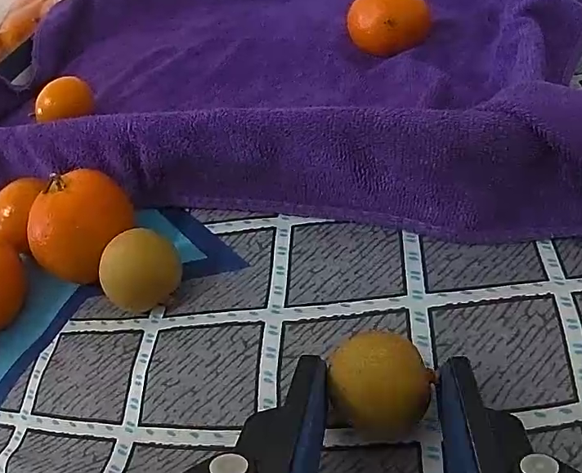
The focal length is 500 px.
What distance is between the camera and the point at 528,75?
0.154 m

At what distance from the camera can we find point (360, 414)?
0.107 meters

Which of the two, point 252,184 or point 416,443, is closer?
point 416,443

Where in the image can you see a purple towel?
(293, 96)

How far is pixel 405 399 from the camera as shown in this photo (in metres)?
0.104

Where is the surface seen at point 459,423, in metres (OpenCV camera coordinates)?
(0.030, 0.035, 0.085)

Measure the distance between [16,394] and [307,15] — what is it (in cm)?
25.4

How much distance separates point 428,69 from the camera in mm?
210

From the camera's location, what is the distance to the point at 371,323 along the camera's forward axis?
0.457ft

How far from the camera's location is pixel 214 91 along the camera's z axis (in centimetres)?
24.6

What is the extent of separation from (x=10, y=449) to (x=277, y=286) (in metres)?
0.106

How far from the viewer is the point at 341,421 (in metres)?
0.122

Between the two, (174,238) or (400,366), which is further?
(174,238)

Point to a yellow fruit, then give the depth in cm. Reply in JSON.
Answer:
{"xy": [378, 382], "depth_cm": 10.4}

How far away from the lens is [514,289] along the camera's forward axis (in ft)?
0.441

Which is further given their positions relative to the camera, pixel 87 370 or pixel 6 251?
pixel 6 251

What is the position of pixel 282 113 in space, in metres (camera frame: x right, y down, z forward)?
(-0.003, -0.039, 0.158)

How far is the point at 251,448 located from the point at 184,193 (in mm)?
121

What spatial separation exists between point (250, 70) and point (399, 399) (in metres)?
0.195

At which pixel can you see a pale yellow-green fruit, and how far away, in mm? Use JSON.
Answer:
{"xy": [139, 269], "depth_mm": 154}
